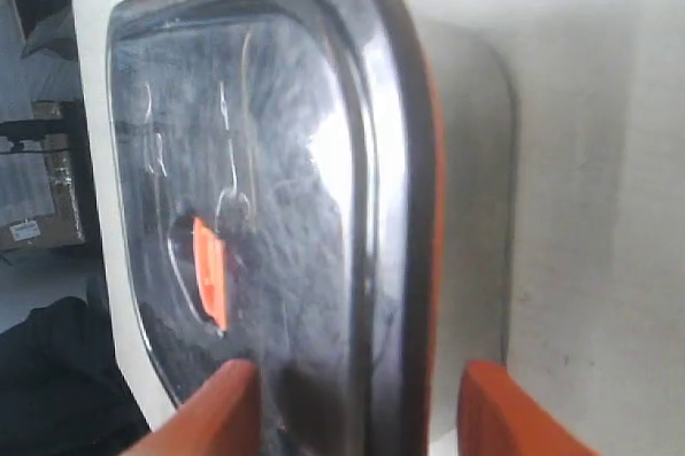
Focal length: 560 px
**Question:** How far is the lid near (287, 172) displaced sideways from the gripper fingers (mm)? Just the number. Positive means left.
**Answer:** 15

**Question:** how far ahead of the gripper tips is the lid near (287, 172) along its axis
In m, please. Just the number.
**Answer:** 0.011

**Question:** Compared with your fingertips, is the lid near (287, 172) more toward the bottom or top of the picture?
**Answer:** top

